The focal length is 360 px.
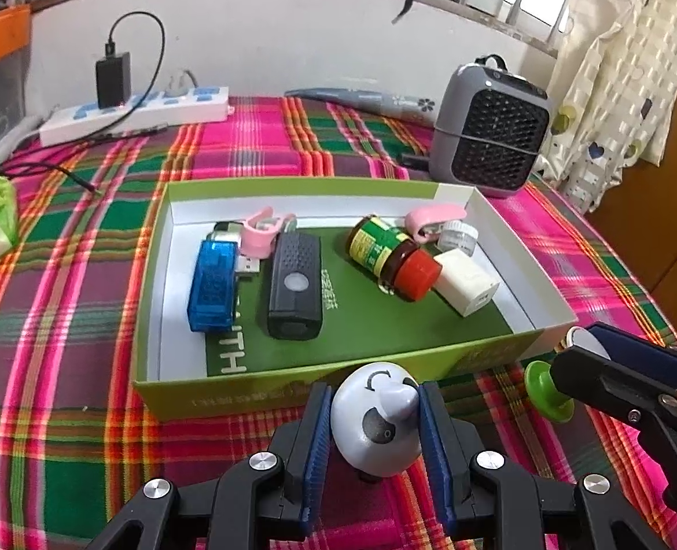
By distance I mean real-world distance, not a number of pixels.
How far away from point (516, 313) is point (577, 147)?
56.8 centimetres

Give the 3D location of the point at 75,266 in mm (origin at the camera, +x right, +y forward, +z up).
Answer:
(-177, 192, 9)

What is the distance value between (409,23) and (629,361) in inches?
26.09

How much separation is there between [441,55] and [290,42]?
0.297 metres

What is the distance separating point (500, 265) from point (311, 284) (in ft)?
0.508

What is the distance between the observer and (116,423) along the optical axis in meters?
0.132

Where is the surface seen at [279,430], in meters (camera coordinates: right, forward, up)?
(-0.017, 0.091, -0.043)

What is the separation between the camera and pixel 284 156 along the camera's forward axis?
0.317 metres

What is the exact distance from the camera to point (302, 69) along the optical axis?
56.2 cm

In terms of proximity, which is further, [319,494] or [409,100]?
[409,100]

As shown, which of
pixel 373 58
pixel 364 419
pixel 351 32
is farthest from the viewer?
pixel 373 58

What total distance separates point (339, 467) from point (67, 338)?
0.535 feet

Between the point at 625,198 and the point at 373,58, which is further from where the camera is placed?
the point at 625,198

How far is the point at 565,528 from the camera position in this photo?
2.08 inches

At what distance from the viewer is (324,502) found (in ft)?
0.417

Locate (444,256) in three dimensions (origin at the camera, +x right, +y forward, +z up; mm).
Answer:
(68, 223, 12)

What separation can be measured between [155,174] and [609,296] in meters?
0.431

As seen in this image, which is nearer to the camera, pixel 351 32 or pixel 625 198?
pixel 351 32

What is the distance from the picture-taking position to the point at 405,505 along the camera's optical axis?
130mm

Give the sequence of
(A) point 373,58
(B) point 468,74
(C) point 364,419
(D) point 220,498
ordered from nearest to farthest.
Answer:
1. (D) point 220,498
2. (C) point 364,419
3. (B) point 468,74
4. (A) point 373,58

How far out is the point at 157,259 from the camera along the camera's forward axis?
18.0 cm

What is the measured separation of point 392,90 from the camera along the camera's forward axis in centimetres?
63.0

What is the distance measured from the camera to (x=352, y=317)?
200 millimetres
